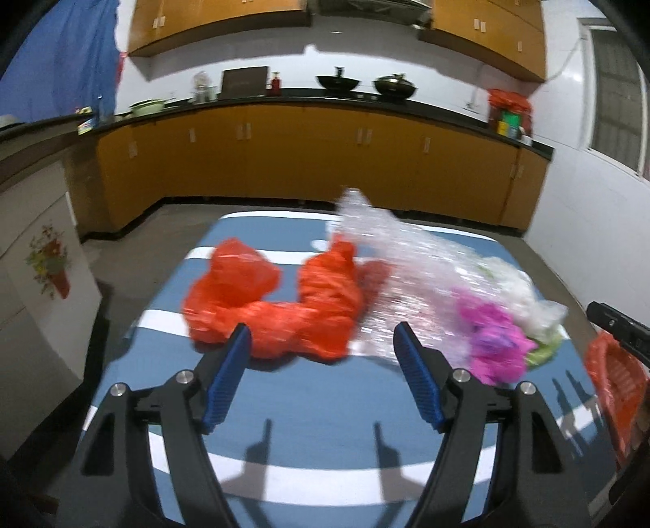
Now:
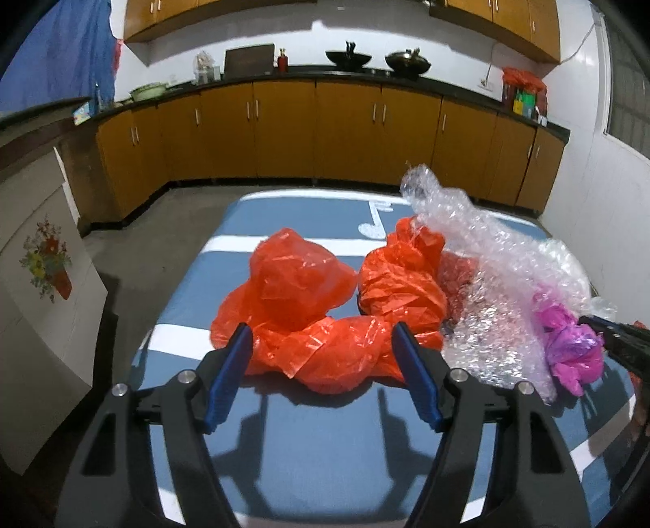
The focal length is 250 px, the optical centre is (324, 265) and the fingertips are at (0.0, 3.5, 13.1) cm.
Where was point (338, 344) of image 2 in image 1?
[263, 317]
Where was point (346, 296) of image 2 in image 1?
[274, 286]
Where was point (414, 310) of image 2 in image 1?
[328, 300]
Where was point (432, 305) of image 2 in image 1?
[345, 297]
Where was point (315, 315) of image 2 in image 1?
[252, 298]
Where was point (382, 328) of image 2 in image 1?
[301, 311]
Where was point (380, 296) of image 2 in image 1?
[309, 291]
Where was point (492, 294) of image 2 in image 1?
[406, 292]
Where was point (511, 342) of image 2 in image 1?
[424, 333]
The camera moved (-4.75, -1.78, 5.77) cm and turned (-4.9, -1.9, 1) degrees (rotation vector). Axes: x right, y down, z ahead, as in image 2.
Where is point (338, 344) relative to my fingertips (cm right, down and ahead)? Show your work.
Same point in image 1: (263, 317)
Lens distortion: small
With the camera's turn undone = (263, 317) rotated by (4.9, 1.9, -1) degrees = (273, 296)
Parallax in x = 273 − 338 = -65 px
Pixels from centre = 273 − 324 = -51 px
Depth = (focal length × move right − pixels from centre × move ahead) ÷ parallax = (250 × (-4.75) − (-51) × 5.77) ÷ (-65) = (-1187.5 − (-294.27)) ÷ (-65) = -893.23 ÷ (-65) = 13.7 cm
Right of the camera = (x − centre x) × depth ÷ focal length = (338 − 324) × 13.7 ÷ 250 = 0.8 cm
Down from the camera = (y − centre y) × depth ÷ focal length = (344 − 265) × 13.7 ÷ 250 = 4.3 cm
Offset = (right, down, depth) − fingertips = (0.8, 4.3, 13.7) − (0.0, 3.5, 13.1) = (0.8, 0.8, 0.6) cm
Would closing now pinch that exact spot? maybe
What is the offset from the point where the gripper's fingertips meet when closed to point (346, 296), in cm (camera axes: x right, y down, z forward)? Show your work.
Same point in image 1: (274, 286)
Lens distortion: small
With the camera's turn undone = (274, 286) rotated by (4.9, 1.9, -1) degrees = (283, 265)
Parallax in x = 283 − 346 = -63 px
Pixels from centre = 283 − 324 = -41 px
Depth = (focal length × move right − pixels from centre × move ahead) ÷ parallax = (250 × (-4.75) − (-41) × 5.77) ÷ (-63) = (-1187.5 − (-236.57)) ÷ (-63) = -950.93 ÷ (-63) = 15.1 cm
Right of the camera = (x − centre x) × depth ÷ focal length = (346 − 324) × 15.1 ÷ 250 = 1.3 cm
Down from the camera = (y − centre y) × depth ÷ focal length = (296 − 265) × 15.1 ÷ 250 = 1.9 cm
Offset = (right, down, depth) − fingertips = (1.3, 1.9, 15.1) − (0.0, 3.5, 13.1) = (1.3, -1.6, 2.0) cm
Would closing now pinch that exact spot? no
